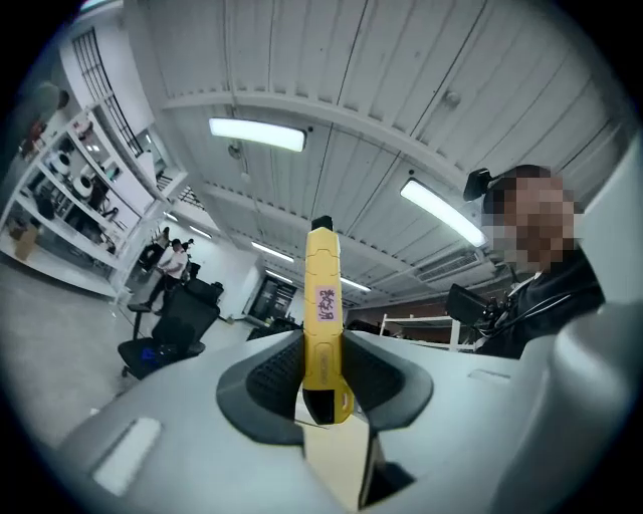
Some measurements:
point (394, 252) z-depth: 2.740 meters.
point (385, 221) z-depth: 2.165 meters.
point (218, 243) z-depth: 4.847 meters.
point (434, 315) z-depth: 2.750 meters.
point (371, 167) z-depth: 1.514 meters.
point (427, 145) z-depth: 1.057 meters.
